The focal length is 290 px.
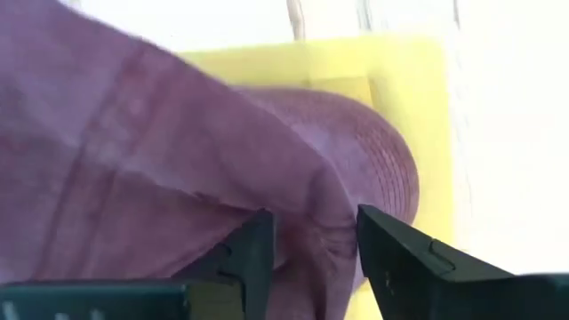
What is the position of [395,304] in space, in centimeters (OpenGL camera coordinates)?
(2.9, -3.8, -7.6)

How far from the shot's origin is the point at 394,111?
0.225 meters

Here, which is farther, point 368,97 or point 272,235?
point 368,97

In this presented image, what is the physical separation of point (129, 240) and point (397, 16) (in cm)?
22.7

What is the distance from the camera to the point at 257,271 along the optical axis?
0.242 feet

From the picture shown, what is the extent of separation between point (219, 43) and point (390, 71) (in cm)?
13.0

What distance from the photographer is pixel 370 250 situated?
0.091m

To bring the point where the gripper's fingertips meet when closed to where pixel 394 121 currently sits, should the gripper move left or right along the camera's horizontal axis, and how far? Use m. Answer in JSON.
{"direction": "right", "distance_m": 0.074}

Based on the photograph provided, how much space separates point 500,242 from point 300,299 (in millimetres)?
226

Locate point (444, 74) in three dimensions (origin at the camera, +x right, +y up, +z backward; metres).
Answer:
(0.122, 0.069, -0.222)

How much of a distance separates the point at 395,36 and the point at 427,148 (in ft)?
0.298

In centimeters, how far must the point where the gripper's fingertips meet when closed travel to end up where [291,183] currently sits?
1.5

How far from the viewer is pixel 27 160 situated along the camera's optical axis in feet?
0.395

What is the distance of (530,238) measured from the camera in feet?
0.811

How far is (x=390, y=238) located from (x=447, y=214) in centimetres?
19.8

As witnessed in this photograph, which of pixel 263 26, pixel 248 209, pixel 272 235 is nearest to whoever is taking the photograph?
pixel 272 235

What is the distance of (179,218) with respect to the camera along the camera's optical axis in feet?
0.407

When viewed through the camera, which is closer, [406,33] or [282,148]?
[282,148]

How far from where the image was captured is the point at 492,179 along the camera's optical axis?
0.779 feet

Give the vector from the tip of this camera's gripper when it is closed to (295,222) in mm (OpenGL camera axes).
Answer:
(-7, -4, 0)

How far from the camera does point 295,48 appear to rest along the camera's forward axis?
21.1 centimetres

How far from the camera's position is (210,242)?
0.394 ft

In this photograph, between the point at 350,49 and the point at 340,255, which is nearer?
the point at 340,255

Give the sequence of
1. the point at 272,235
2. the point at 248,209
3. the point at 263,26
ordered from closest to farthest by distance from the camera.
the point at 272,235, the point at 248,209, the point at 263,26

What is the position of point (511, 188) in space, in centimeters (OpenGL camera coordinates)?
(18.9, -2.1, -23.9)

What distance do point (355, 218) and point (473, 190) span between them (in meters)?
0.185

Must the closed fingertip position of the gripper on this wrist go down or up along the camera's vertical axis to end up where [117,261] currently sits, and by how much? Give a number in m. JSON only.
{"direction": "down", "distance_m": 0.024}
